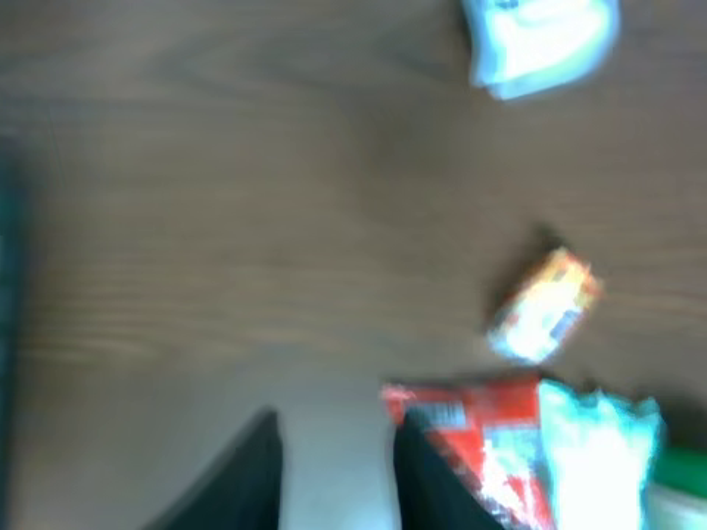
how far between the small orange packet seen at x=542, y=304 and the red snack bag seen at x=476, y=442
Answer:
~0.099 meters
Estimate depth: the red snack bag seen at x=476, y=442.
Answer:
~0.313 meters
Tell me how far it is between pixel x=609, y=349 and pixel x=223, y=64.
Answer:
~0.381 meters
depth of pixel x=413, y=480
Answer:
~0.067 meters
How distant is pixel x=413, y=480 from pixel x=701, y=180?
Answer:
~0.413 meters
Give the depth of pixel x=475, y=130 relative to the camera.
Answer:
~0.386 meters
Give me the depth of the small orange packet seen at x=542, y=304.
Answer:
~0.312 meters
